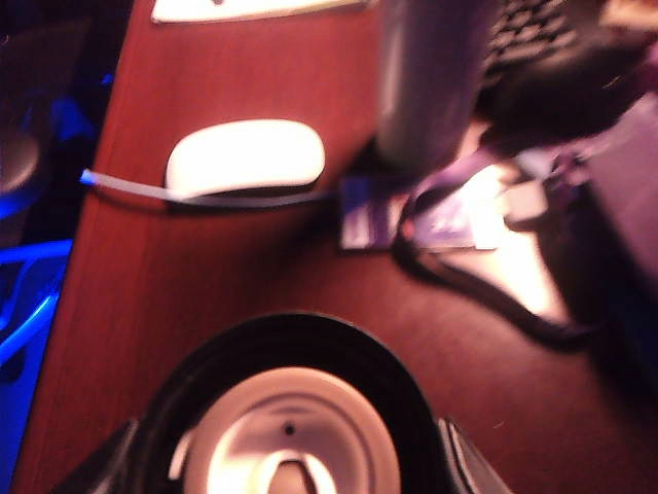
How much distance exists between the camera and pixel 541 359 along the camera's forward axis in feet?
0.867

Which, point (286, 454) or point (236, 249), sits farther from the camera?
point (236, 249)

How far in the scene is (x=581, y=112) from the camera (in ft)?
1.115

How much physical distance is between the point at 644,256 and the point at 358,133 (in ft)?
0.690

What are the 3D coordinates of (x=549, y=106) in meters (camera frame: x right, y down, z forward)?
(0.154, -0.100, 0.338)

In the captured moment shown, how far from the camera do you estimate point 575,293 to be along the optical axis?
0.926 ft

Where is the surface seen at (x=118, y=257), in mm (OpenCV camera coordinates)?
(-144, 8, 312)

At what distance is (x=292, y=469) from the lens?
0.090 meters

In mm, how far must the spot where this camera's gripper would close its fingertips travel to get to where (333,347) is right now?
18

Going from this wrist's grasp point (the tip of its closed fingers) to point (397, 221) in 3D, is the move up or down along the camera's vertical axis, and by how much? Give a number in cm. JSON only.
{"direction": "up", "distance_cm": 5.3}

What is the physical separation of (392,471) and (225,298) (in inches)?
8.66

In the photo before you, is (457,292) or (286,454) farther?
(457,292)

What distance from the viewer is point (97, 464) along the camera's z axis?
80 millimetres

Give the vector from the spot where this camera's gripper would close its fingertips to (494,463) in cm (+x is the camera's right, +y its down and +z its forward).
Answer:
(8.9, 7.2, 14.0)

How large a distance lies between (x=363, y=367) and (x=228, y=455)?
3.0cm

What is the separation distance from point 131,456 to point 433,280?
23.2cm

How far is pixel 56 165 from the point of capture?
0.506 metres

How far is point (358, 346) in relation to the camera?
0.317ft

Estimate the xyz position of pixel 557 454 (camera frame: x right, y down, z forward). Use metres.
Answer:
(0.113, 0.105, 0.237)

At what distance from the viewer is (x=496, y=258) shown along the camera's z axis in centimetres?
30.0

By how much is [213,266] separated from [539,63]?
0.270m

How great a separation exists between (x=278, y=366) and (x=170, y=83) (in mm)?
377

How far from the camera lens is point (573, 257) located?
28.9 centimetres

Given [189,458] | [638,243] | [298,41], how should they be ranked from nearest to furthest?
[189,458]
[638,243]
[298,41]

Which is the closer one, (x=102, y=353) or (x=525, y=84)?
(x=102, y=353)

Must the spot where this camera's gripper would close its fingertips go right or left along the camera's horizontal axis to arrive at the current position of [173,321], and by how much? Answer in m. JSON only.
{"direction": "left", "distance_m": 0.090}

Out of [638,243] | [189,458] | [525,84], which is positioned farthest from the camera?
[525,84]
